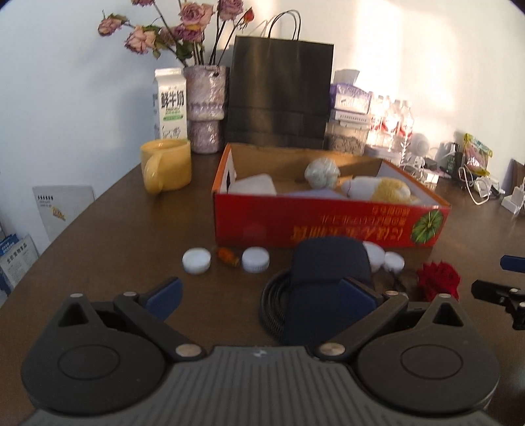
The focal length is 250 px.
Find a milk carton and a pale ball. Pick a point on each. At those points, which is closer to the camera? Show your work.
Milk carton: at (170, 103), depth ≈ 51.2 cm
Pale ball: at (321, 171), depth ≈ 41.9 cm
Compare the depths: 41.9 < 51.2
Closer to the camera: pale ball
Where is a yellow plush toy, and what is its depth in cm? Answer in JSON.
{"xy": [384, 189], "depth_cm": 31.4}
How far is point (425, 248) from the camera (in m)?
0.31
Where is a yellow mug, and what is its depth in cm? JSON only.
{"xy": [166, 168], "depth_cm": 39.2}
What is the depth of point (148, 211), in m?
0.35
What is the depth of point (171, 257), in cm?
26.5
